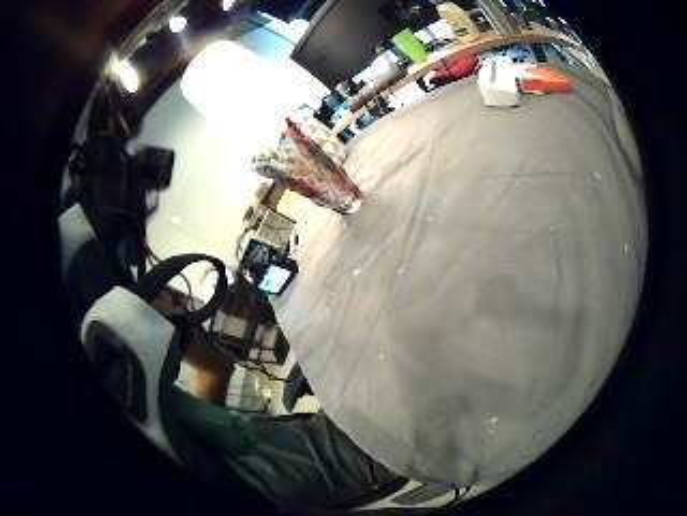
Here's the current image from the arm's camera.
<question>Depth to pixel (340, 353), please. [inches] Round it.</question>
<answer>approx. 9 inches</answer>
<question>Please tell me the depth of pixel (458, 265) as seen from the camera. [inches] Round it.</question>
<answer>approx. 6 inches</answer>
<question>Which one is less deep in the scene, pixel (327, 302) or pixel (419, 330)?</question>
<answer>pixel (419, 330)</answer>
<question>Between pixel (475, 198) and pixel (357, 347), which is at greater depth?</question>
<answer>pixel (357, 347)</answer>
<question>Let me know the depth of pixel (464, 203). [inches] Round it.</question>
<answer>approx. 7 inches</answer>
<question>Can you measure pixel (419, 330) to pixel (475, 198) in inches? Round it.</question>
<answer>approx. 7 inches</answer>
